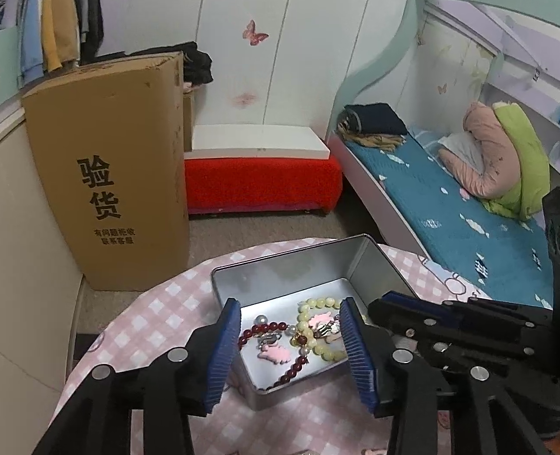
Looking through the camera, the tin at [286, 270] is about 22.4 cm away.
In the real scene, the tin at [286, 270] and the point at [215, 101] are separated by 130.4 cm, point to point.
The range from the camera to the point at [80, 277] is 88.1 cm.
The point at [141, 260] and the point at [152, 151] sit about 43.8 cm from each other.
The depth of the point at [507, 287] is 70.5 cm.
Relative to the camera, the point at [141, 260] sits at a depth of 89.2 cm.
The z-distance from the camera to the point at [173, 206] is 80.0 cm.
The point at [215, 101] sits 127.2 cm from the camera.
